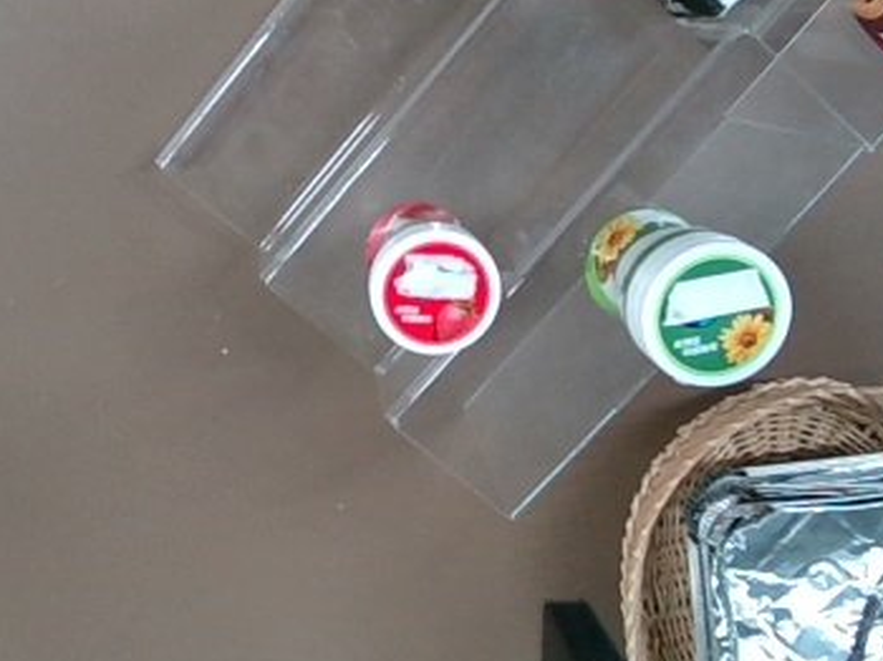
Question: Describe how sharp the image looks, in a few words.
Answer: Slightly soft and blurry

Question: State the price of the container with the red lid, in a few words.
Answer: Can't tell from the photo

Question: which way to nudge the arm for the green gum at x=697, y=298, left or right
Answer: Right.

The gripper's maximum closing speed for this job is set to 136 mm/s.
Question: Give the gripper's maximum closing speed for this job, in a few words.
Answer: 136 mm/s

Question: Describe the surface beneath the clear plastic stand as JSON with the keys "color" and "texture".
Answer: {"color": "brown", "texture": "smooth"}

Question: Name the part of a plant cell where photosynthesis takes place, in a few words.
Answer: The chloroplast

